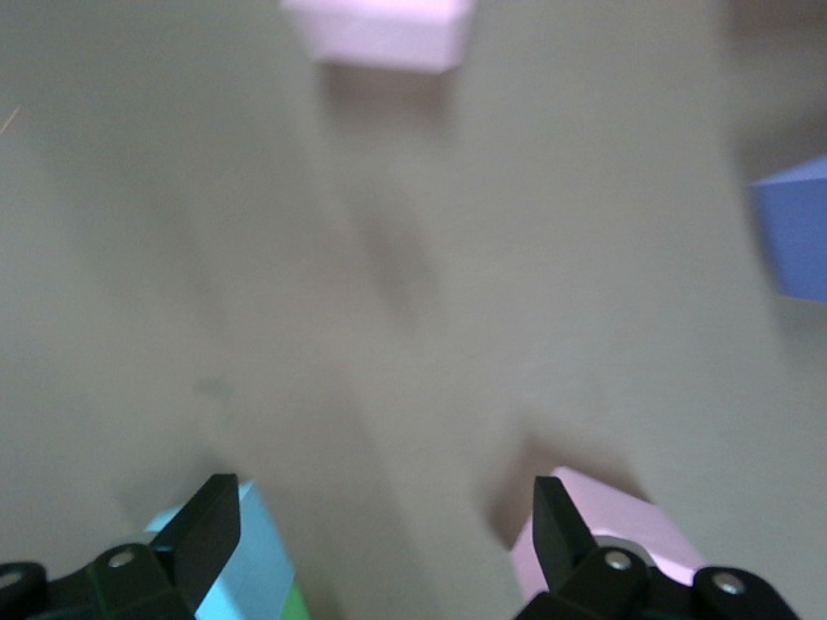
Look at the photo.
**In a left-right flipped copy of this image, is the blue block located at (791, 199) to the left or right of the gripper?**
Left.

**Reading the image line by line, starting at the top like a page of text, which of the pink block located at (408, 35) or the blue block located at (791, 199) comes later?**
The blue block.

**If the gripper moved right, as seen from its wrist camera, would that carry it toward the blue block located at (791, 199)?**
Yes.

